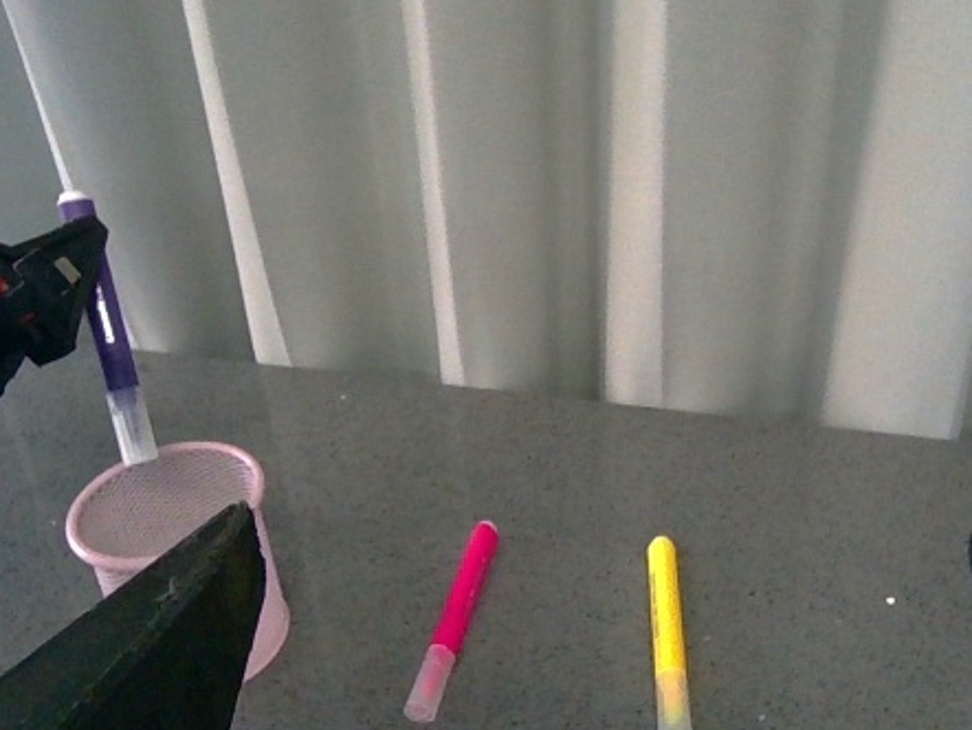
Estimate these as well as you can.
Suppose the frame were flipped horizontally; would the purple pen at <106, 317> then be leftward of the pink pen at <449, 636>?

no

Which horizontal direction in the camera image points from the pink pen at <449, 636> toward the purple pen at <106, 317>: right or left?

left

